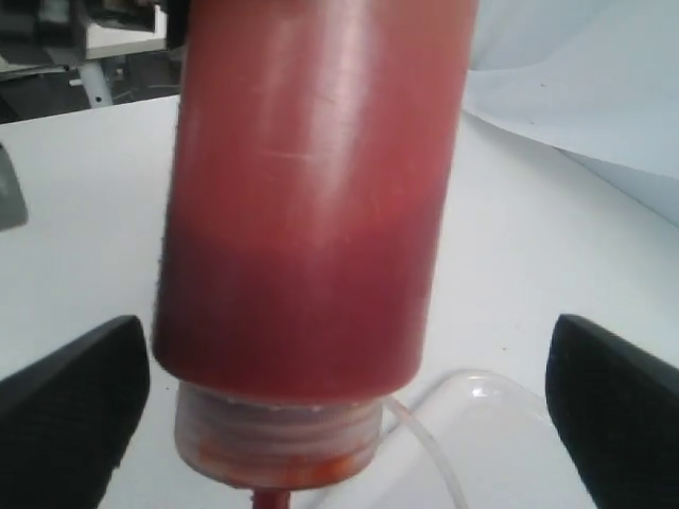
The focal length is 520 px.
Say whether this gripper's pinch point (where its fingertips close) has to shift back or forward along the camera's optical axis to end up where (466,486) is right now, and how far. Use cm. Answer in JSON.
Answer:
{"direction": "forward", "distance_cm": 18.9}

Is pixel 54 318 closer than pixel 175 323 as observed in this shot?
No

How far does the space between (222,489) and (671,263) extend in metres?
0.40

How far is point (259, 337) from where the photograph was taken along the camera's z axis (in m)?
0.09

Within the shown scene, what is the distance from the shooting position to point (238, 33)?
84mm

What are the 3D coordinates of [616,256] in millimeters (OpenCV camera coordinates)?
(245, 20, 465)

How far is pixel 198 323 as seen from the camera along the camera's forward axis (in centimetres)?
9.0

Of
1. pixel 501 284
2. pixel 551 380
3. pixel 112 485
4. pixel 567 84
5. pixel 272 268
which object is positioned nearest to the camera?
pixel 272 268

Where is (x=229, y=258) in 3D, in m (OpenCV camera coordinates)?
(-0.018, 0.004, 0.087)

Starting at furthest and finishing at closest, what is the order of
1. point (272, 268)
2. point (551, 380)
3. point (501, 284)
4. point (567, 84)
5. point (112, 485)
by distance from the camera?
point (567, 84) → point (501, 284) → point (112, 485) → point (551, 380) → point (272, 268)

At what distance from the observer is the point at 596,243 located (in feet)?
1.57

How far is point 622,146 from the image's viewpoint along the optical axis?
0.47m

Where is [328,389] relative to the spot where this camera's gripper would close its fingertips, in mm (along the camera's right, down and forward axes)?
(-3, -7, -31)

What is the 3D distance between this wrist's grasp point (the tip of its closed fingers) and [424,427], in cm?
24.4

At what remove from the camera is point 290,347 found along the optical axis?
8.7 cm

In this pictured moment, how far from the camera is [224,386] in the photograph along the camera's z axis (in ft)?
0.29

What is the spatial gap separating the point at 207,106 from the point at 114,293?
16.70 inches

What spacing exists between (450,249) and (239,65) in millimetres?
422

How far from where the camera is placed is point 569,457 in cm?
31.8

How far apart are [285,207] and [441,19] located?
0.135 ft

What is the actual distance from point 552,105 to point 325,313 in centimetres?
54.4

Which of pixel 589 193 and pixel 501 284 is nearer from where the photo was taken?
pixel 501 284

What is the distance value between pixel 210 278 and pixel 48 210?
1.904 feet

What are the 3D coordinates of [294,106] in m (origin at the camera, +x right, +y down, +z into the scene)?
(-0.007, -0.020, 0.084)

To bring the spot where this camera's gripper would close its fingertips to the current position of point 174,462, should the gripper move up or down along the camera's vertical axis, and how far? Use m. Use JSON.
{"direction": "down", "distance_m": 0.112}

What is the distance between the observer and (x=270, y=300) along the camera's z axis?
86 millimetres

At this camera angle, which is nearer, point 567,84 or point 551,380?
point 551,380
